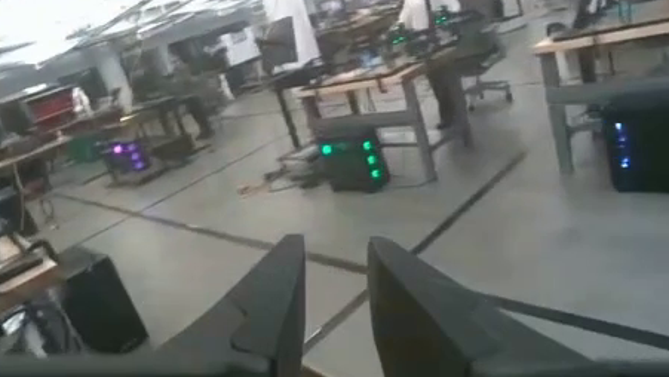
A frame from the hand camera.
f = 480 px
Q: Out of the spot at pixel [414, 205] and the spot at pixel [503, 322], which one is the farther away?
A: Measured from the camera, the farther of the spot at pixel [414, 205] and the spot at pixel [503, 322] is the spot at pixel [414, 205].
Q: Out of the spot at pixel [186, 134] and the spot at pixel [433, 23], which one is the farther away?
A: Measured from the camera, the farther of the spot at pixel [186, 134] and the spot at pixel [433, 23] is the spot at pixel [186, 134].
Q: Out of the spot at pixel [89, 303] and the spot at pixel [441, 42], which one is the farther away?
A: Measured from the camera, the farther of the spot at pixel [89, 303] and the spot at pixel [441, 42] is the spot at pixel [441, 42].
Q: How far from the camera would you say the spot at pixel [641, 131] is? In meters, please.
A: Measured from the camera, the spot at pixel [641, 131] is 2.42 m away.
